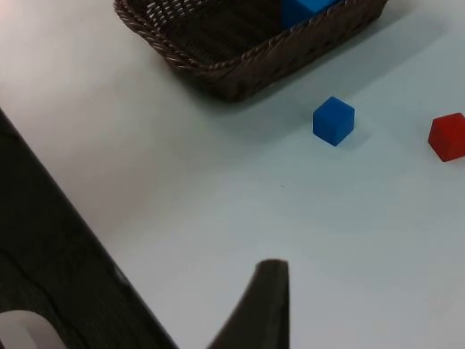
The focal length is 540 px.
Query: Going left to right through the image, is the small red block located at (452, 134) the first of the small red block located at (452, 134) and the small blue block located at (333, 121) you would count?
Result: no
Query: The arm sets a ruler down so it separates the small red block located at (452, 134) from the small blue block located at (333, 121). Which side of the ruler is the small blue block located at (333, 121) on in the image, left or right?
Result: left
